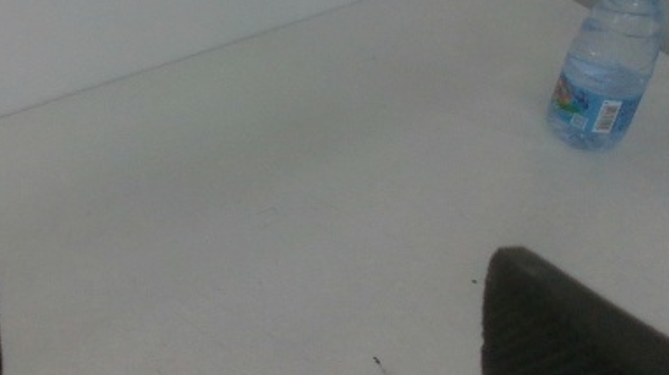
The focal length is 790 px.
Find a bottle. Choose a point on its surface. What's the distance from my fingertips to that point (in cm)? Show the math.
Where the fingertips would meet: pixel (248, 304), depth ≈ 11.9 cm
Bottle: pixel (615, 46), depth ≈ 60.4 cm
Ahead = object depth - fingertip depth = 60.4 - 11.9 = 48.5 cm
Right of the fingertips ≈ 29.2 cm
Down from the fingertips ≈ -7.8 cm
Straight-line distance = √(ahead² + right² + down²) = √(48.5² + 29.2² + (-7.8)²) = 57.1 cm
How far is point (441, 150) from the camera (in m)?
0.665
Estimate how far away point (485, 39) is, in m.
0.790
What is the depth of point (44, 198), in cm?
62.4
